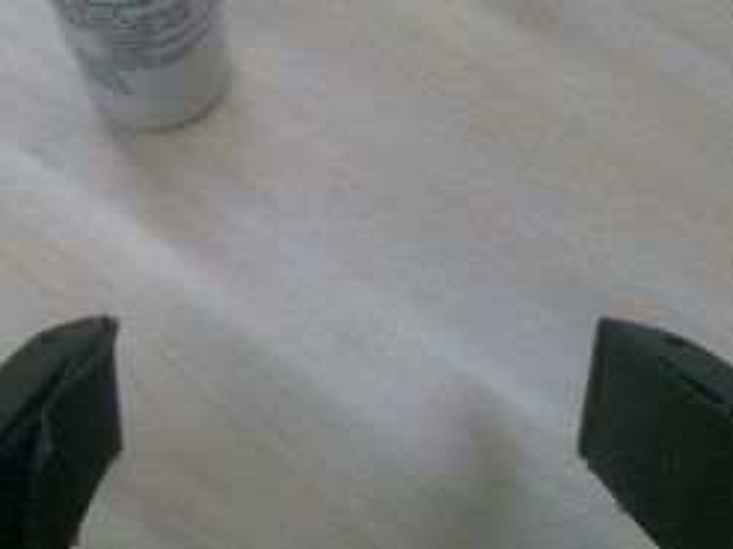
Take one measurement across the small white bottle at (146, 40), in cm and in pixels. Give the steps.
Real size ≈ 2.8 cm
Endpoints: (66, 40), (224, 40)
Apparent size = 224 - 66 = 158 px
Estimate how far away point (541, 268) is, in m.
0.129
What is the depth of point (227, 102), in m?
0.138
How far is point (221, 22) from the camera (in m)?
0.120
